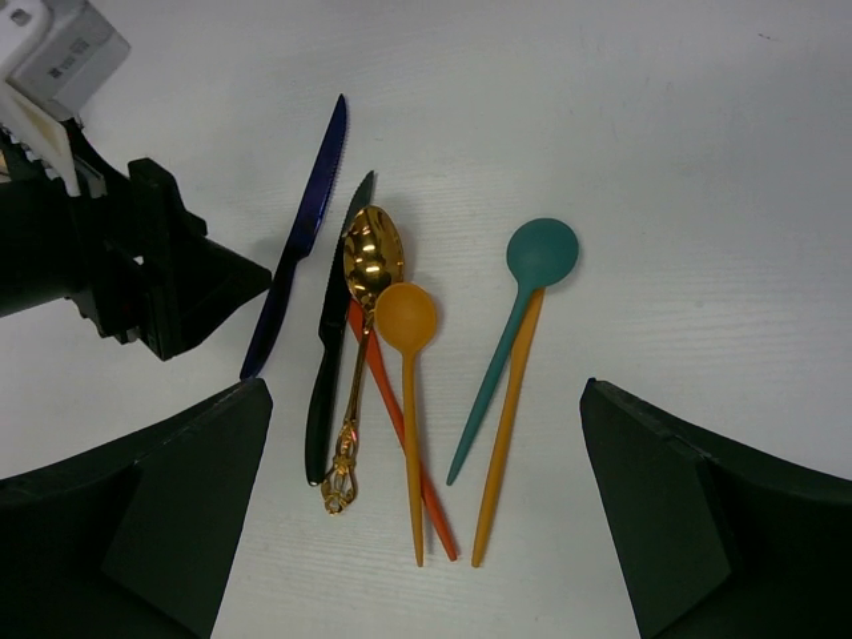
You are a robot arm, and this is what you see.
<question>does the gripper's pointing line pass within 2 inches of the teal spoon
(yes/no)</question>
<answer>no</answer>
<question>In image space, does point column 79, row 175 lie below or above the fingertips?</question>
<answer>Point column 79, row 175 appears above the fingertips in the 2D image.</answer>
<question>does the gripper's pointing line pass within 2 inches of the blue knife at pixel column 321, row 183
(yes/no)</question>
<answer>no</answer>
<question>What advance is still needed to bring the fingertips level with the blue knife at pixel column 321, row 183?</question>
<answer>9.0 inches more.</answer>
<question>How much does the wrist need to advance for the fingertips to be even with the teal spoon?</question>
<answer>5.9 inches in the pointing direction.</answer>
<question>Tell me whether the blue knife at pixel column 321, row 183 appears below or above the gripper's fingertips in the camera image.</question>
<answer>In the camera image, the blue knife at pixel column 321, row 183 is above the gripper's fingertips.</answer>
